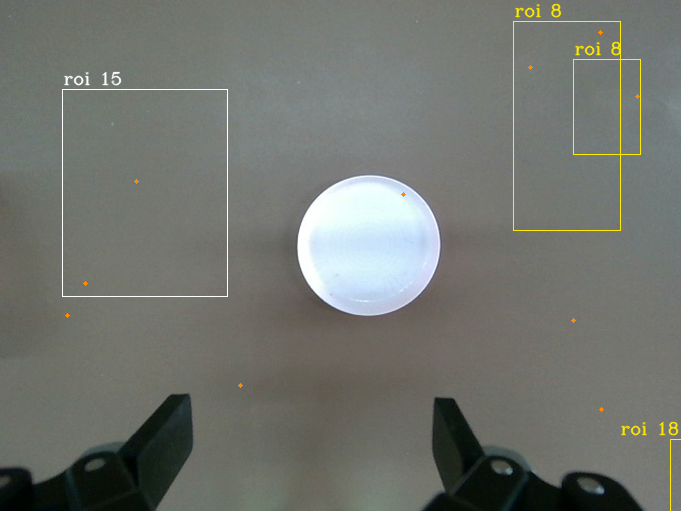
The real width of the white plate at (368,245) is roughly nineteen centimetres.
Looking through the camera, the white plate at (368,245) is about fifty-five centimetres away.
